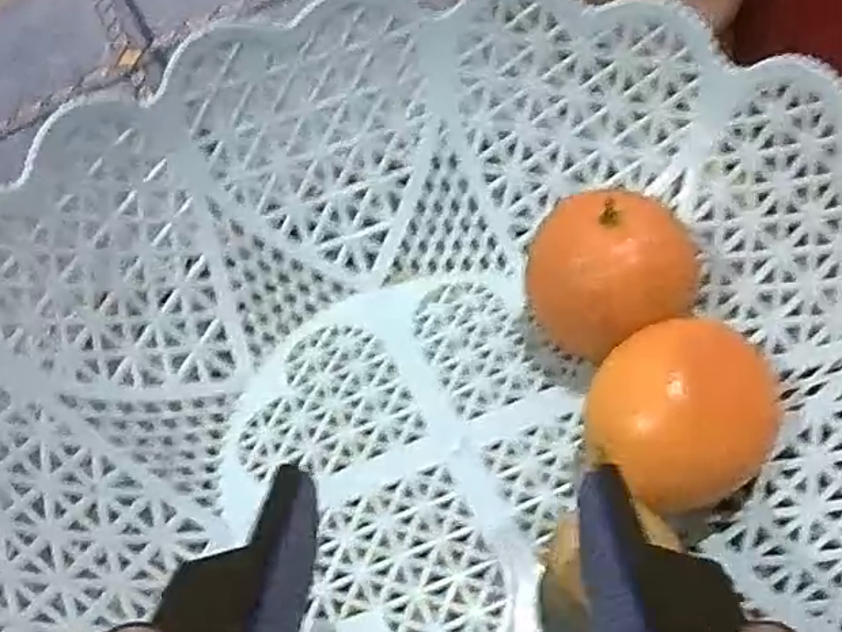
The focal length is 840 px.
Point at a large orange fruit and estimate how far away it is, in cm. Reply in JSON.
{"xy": [611, 264], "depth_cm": 17.1}
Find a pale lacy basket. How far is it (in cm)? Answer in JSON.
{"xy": [227, 276], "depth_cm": 20.7}
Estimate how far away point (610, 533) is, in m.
0.103
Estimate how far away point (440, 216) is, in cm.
22.1
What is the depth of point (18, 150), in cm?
29.3
